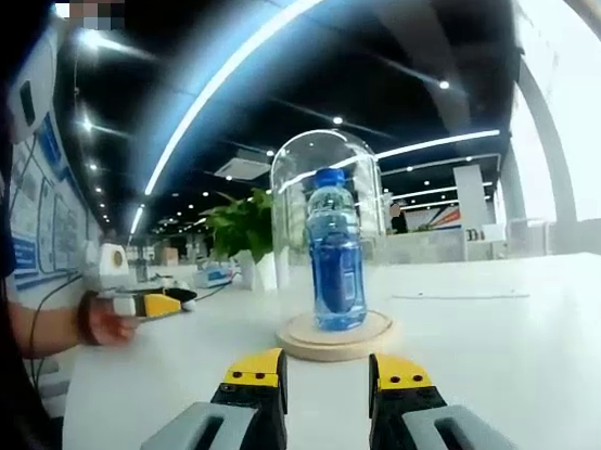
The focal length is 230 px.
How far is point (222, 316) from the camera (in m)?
0.409
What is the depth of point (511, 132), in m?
2.789
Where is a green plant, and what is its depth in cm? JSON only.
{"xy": [240, 223], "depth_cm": 60.0}
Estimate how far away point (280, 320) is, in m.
0.381
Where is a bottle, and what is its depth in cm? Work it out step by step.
Position in the image: (332, 223)
Opposite edges: (310, 251), (360, 247)
Size in the image = √((360 − 310)² + (251 − 247)²) = 50 px
Actual size ≈ 6.2 cm
Depth = focal length × actual size ÷ size in the image = 230 × 6.2 ÷ 50 = 28.5 cm
